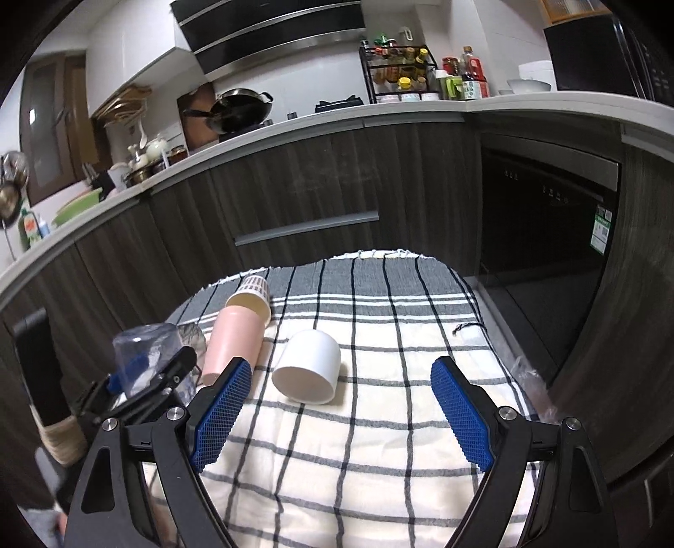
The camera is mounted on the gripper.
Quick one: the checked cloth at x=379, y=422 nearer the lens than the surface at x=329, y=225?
yes
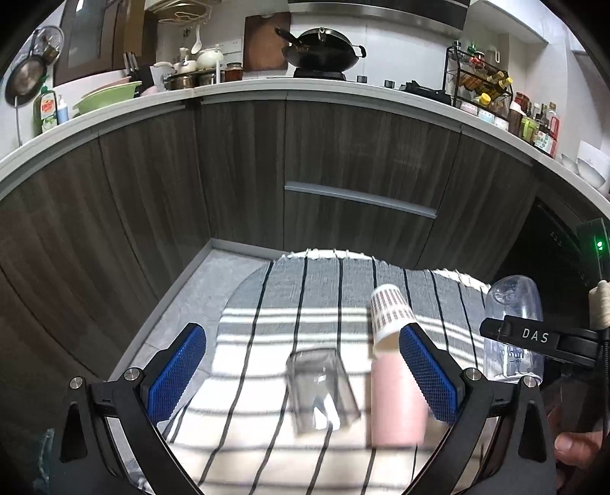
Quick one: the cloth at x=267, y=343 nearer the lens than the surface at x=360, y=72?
yes
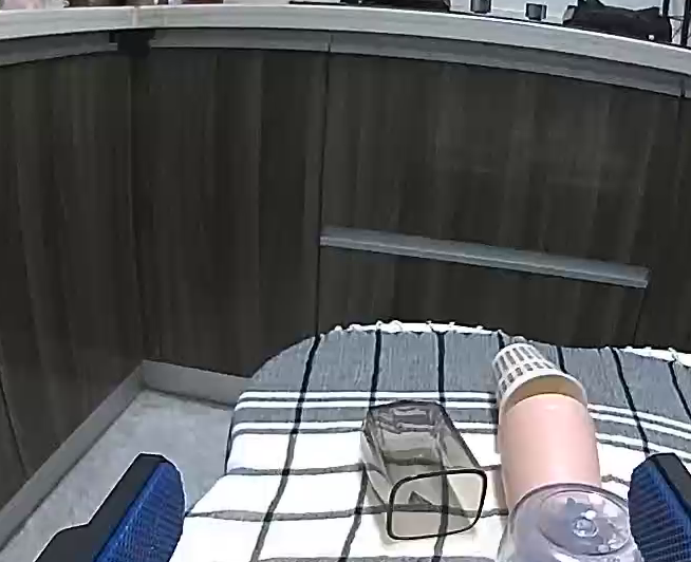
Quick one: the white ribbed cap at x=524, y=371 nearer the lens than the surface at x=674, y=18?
yes
